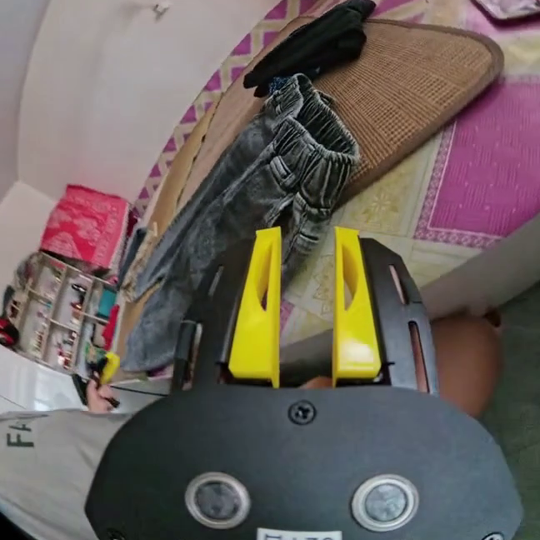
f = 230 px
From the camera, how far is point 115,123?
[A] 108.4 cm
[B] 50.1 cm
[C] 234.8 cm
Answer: C
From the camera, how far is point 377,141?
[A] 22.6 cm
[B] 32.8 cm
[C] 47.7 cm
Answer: B
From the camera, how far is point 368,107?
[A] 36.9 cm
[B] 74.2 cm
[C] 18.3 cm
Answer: A
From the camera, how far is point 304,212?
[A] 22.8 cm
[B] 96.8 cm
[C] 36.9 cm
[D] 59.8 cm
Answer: C
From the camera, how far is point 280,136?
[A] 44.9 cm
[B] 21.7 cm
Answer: A
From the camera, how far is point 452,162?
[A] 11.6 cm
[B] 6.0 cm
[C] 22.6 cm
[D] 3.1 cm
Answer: C
